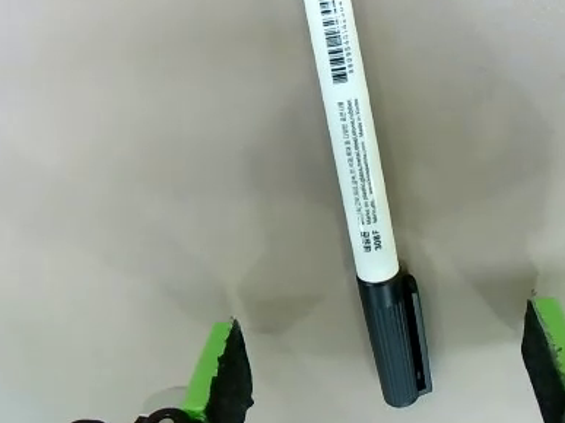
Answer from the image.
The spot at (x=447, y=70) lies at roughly 115 millimeters from the camera.
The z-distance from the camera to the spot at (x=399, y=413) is 173 millimeters.
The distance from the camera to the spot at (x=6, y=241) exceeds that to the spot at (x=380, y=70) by 46 millimeters.
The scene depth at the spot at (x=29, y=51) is 130 millimeters.
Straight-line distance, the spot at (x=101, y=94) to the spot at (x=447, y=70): 88 millimeters.
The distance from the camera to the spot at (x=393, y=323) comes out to 141 millimeters.
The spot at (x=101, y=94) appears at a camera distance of 132 millimeters.
